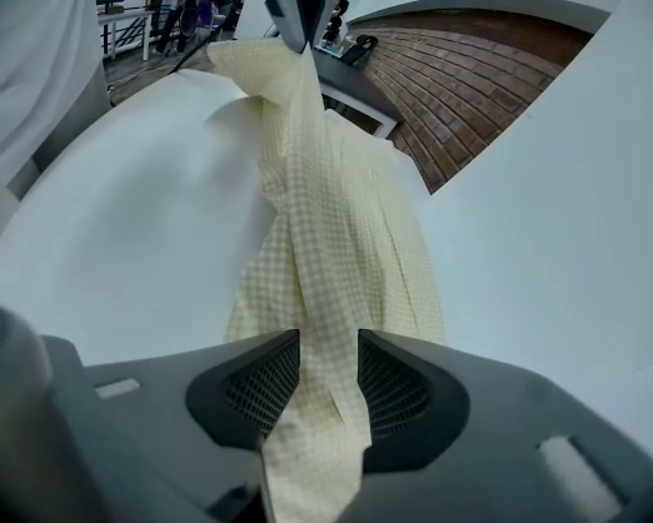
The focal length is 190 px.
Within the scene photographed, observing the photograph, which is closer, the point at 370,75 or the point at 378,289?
the point at 378,289

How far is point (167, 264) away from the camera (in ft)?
0.395

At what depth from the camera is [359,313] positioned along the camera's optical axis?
0.169 m

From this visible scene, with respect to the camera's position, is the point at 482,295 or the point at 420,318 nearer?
the point at 420,318

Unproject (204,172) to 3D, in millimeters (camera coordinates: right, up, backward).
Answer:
(-131, 92, -166)

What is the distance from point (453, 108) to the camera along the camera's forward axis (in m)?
0.473

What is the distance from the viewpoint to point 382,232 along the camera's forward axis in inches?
9.20

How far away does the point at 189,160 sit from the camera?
163mm

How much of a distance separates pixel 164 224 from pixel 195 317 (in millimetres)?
84

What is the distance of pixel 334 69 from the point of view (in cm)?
75.8

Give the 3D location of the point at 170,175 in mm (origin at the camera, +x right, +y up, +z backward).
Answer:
(-159, 82, -147)

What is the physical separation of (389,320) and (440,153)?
67.1 cm

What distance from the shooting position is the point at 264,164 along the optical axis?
0.205 meters

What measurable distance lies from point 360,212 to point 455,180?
0.250 metres

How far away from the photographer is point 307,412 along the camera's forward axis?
0.121m

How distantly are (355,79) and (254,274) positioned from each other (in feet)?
4.265

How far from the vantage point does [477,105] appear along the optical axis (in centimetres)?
38.6

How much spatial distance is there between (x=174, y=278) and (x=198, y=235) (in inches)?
1.59

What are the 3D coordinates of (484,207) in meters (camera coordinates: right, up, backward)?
(0.267, 0.085, -0.250)

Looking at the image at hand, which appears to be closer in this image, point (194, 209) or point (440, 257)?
point (194, 209)

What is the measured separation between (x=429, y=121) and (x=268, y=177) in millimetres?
784

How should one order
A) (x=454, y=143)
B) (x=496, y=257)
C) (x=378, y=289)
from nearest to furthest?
(x=378, y=289) → (x=496, y=257) → (x=454, y=143)

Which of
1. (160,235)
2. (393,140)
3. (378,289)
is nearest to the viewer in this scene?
(160,235)
